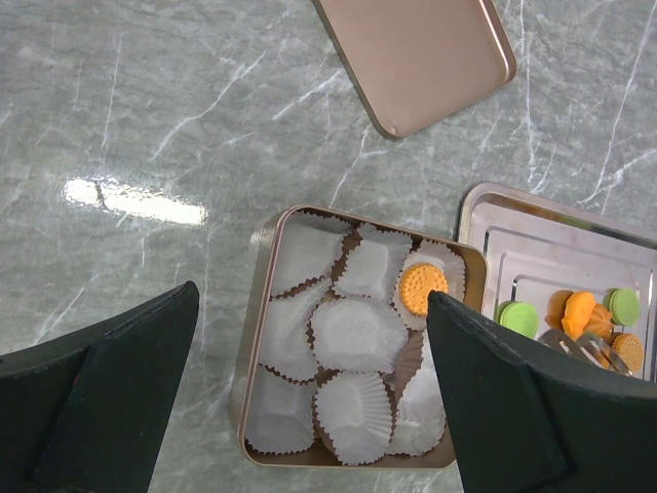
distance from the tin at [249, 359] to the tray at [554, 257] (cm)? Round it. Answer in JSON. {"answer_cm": 36}
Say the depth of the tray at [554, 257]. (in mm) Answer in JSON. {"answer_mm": 443}
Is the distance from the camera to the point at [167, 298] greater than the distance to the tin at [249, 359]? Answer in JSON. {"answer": false}
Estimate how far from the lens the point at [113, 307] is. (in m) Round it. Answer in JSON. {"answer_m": 0.29}
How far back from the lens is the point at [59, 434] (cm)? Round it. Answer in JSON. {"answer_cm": 7}
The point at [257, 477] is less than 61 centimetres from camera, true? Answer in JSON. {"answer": true}
